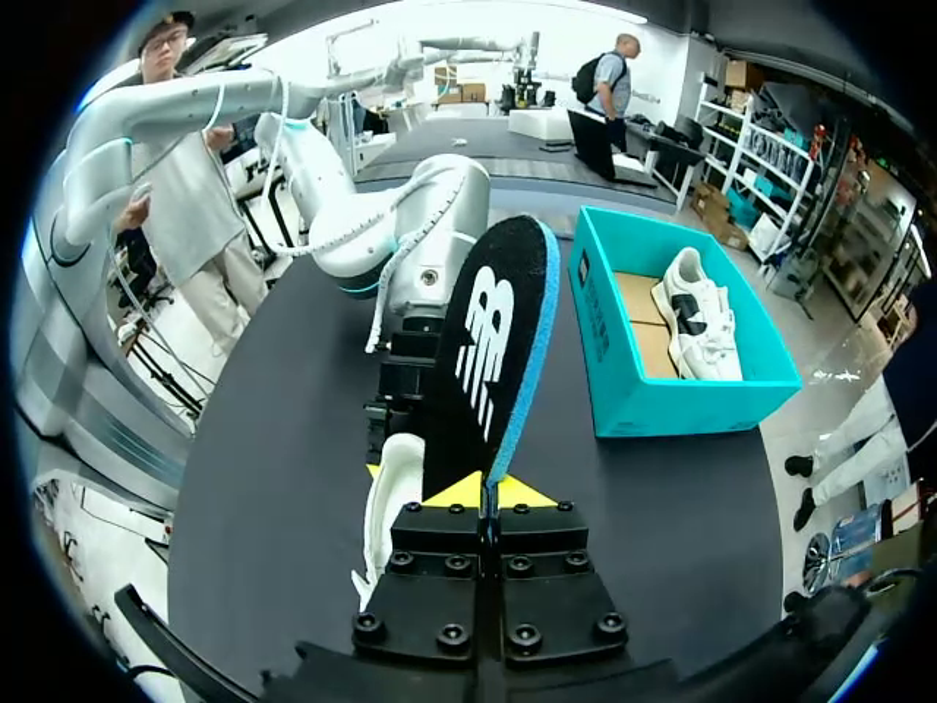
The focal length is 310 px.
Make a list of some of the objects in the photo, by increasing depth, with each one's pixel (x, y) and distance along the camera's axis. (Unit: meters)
1. white shoe: [398, 482]; 0.272 m
2. cardboard box: [627, 402]; 0.299 m
3. white shoe: [699, 317]; 0.407 m
4. cardboard box: [652, 334]; 0.483 m
5. black laptop: [593, 147]; 0.956 m
6. cardboard box: [734, 236]; 2.252 m
7. cardboard box: [715, 218]; 2.352 m
8. cardboard box: [706, 198]; 2.424 m

